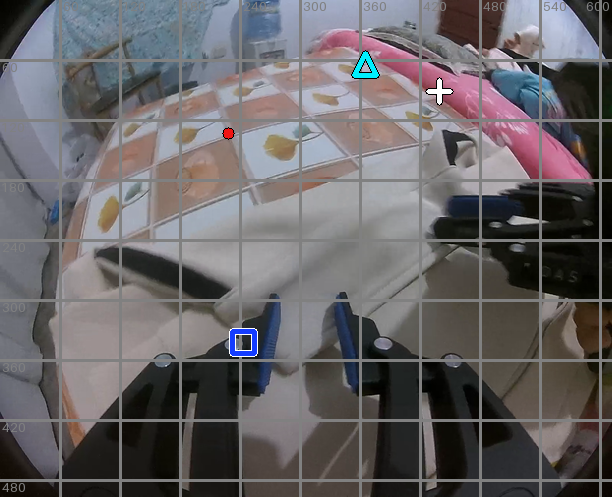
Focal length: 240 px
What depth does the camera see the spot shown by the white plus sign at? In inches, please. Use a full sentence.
Seen from the camera, the spot shown by the white plus sign lies at a depth of 12.3 in.
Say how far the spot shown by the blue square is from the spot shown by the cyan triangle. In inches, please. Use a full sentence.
The actual distance between the spot shown by the blue square and the spot shown by the cyan triangle is close to 19.8 in.
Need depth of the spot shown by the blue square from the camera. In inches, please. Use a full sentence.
The camera sees the spot shown by the blue square at a depth of 3.0 in.
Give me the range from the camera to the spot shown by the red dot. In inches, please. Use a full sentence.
From the viewpoint of this photo, the spot shown by the red dot is 9.8 in away.
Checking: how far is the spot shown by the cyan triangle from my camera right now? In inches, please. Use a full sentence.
Relative to the camera, the spot shown by the cyan triangle sits at a depth of 14.1 in.
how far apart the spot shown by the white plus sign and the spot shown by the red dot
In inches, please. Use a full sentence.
Measured point to point, the spot shown by the white plus sign and the spot shown by the red dot are 14.6 in apart.
